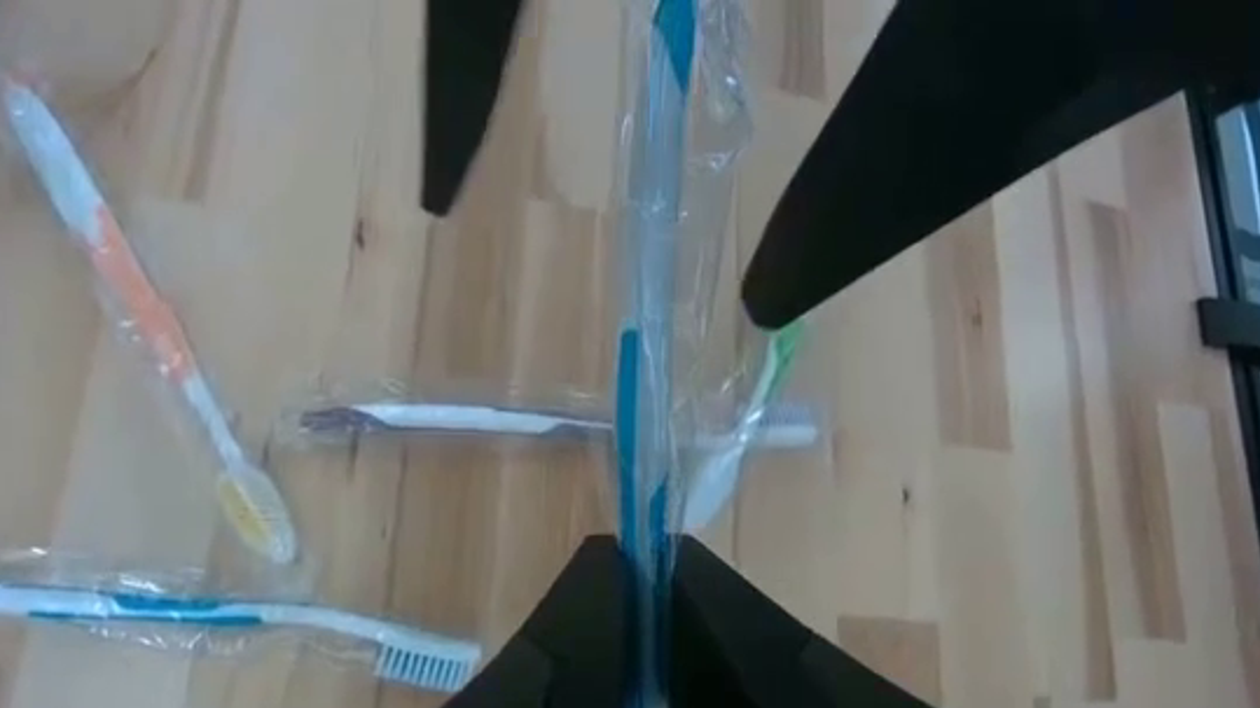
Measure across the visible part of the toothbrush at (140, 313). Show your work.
True size ≈ 18.4 cm
Endpoints: (2, 78), (286, 562)
Apparent size = √((286 - 2)² + (562 - 78)²) = 561 px
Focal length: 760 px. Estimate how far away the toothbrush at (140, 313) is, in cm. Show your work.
Depth = focal length · true size / apparent size = 760 · 18.4 / 561 = 24.9 cm
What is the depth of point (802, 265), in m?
0.107
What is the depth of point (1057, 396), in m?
0.340
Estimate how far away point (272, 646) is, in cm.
22.9
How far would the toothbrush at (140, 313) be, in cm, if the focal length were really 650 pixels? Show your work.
Depth = focal length · true size / apparent size = 650 · 18.4 / 561 = 21.3 cm
